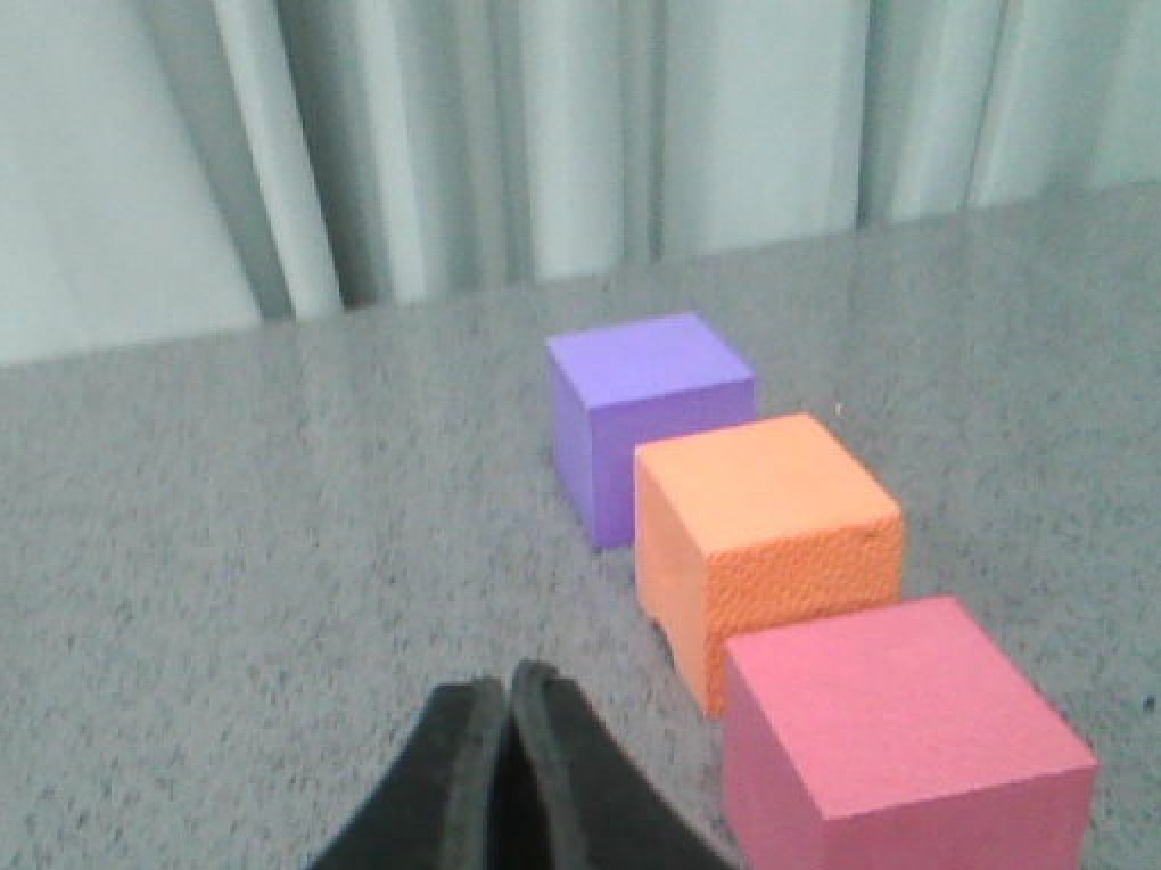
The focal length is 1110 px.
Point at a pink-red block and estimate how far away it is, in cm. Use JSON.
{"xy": [907, 791], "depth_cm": 22.7}
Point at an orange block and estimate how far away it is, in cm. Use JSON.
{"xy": [766, 529], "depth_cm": 30.9}
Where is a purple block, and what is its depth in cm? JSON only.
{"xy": [645, 381], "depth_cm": 39.2}
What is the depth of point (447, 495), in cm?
45.4
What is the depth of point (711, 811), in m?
0.304
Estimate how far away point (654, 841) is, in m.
0.084
